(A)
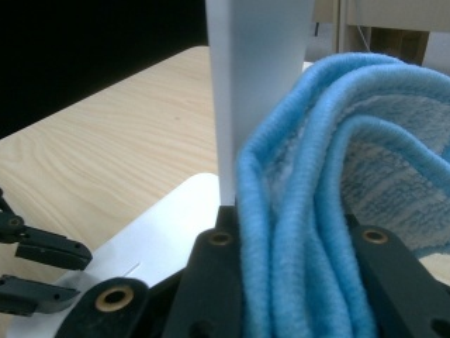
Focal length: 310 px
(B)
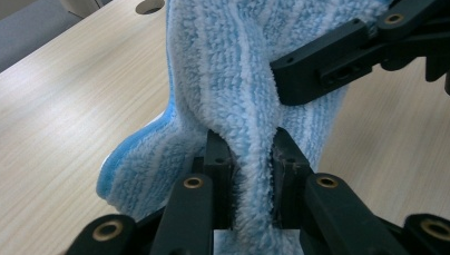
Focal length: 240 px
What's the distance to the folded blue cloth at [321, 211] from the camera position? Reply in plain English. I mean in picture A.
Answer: The camera is separated from the folded blue cloth at [321, 211] by 7.7 centimeters.
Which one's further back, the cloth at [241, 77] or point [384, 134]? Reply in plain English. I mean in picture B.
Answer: As for the cloth at [241, 77] and point [384, 134], the farther away is point [384, 134].
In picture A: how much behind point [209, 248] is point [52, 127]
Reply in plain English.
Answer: Point [52, 127] is more remote from the camera than point [209, 248] by 35.4 centimeters.
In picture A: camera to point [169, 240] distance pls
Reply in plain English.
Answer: Seen from the camera, point [169, 240] lies at a depth of 22.2 centimeters.
